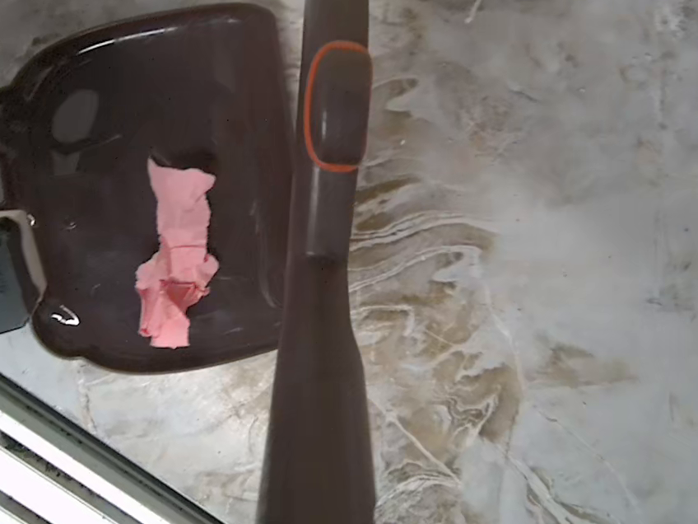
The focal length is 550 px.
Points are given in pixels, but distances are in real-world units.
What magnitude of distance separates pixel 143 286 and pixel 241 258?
5.2 centimetres

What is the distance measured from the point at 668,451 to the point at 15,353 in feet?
1.286

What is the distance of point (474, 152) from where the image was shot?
1.033 ft

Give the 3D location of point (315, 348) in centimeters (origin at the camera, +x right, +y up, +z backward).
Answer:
(-0.8, -1.7, -12.1)

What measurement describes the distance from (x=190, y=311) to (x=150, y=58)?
4.81 inches

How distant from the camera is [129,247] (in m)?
0.276

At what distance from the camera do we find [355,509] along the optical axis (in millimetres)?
90

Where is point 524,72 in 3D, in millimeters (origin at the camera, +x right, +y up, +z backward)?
(96, 99, -311)

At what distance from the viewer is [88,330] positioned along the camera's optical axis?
0.924ft

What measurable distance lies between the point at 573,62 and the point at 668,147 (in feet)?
0.239

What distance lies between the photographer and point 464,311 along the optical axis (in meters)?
0.329

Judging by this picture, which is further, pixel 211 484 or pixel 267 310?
pixel 211 484

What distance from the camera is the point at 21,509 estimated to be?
32.4cm

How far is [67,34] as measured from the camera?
279 mm

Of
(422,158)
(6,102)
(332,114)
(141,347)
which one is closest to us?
(332,114)

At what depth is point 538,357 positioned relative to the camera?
0.339 metres

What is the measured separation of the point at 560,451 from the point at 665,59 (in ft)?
0.722

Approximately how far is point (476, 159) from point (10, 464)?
31.4 centimetres

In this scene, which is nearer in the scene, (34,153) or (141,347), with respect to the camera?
(34,153)

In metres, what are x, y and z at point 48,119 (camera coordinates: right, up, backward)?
(-0.146, 0.065, -0.256)

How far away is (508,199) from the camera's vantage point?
0.322 meters

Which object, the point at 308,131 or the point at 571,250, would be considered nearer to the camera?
the point at 308,131

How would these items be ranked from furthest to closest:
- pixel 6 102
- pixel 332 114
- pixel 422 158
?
pixel 422 158, pixel 6 102, pixel 332 114
